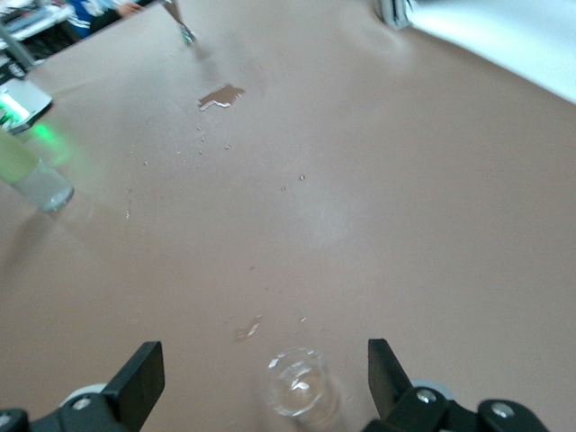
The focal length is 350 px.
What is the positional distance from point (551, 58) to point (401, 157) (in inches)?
10.95

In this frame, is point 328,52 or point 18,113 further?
point 18,113

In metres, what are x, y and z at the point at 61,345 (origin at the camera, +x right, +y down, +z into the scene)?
(-0.299, 0.167, 0.451)

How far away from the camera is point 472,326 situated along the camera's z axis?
1.010 ft

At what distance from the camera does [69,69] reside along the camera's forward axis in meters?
1.310

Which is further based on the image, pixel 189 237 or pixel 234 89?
pixel 234 89

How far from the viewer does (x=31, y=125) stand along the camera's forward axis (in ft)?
3.428

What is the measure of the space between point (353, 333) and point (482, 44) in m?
0.535

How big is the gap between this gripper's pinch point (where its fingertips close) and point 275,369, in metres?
0.199

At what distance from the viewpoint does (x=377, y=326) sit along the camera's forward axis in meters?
0.336

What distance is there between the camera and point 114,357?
1.350ft

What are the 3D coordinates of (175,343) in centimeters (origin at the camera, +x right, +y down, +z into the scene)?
(-13.2, 14.4, 39.8)

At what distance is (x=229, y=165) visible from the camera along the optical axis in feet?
1.907

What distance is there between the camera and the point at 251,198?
0.511 m

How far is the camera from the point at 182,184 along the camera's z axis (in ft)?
1.943

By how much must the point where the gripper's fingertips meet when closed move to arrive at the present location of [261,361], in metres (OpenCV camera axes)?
(-0.018, 0.086, 0.187)

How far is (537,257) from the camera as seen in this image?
326mm

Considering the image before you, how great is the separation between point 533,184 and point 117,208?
615mm

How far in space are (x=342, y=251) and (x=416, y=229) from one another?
0.086 meters

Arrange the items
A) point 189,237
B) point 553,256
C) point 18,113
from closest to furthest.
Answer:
1. point 553,256
2. point 189,237
3. point 18,113

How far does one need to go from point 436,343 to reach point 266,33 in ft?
2.770

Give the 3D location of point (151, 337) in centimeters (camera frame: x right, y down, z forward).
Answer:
(-16.5, 14.4, 41.3)

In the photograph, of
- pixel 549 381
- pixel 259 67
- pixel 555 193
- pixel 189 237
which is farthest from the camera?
pixel 259 67

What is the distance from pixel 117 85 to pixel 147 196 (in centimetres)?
60.7

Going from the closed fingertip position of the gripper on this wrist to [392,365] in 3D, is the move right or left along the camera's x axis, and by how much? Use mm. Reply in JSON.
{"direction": "right", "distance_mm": 47}

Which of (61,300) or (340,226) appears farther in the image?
(61,300)

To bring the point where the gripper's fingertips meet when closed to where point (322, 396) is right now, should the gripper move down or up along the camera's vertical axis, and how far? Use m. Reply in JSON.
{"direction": "down", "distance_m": 0.101}
